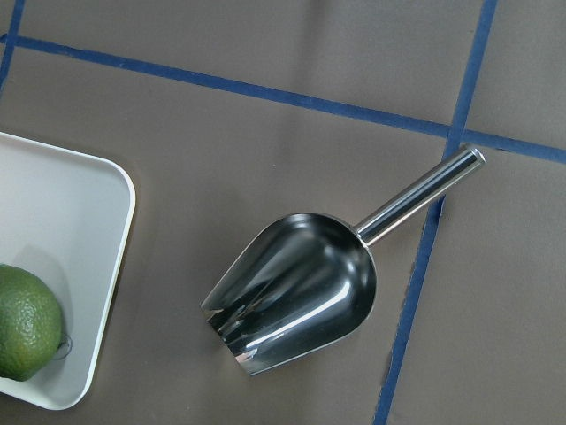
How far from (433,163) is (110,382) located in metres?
0.332

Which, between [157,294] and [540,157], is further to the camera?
[157,294]

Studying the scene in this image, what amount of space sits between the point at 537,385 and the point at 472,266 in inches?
3.99

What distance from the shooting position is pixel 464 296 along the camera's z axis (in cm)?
31.8

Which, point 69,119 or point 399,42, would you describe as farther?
point 69,119

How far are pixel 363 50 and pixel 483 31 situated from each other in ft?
0.302

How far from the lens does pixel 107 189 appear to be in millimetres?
356

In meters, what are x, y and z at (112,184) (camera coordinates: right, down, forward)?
(-0.149, -0.023, 0.355)

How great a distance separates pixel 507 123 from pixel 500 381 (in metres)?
0.198

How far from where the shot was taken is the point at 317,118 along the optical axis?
33.4 cm

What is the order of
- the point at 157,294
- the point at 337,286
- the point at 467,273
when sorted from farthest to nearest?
1. the point at 157,294
2. the point at 467,273
3. the point at 337,286

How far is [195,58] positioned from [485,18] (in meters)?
0.235

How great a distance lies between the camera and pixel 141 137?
35.6 centimetres

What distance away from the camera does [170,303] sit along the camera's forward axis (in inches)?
13.87

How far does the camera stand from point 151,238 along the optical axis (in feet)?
1.163

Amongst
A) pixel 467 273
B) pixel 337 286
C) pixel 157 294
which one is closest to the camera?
pixel 337 286

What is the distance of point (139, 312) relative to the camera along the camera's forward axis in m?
0.356

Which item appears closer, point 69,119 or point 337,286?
point 337,286

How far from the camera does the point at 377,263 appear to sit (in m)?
0.328

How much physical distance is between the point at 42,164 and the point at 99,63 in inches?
4.06

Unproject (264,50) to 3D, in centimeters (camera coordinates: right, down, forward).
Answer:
(-1.6, -13.3, 34.1)

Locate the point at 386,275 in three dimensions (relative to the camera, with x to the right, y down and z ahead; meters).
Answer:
(0.082, 0.052, 0.327)

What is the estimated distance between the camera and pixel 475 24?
317 millimetres
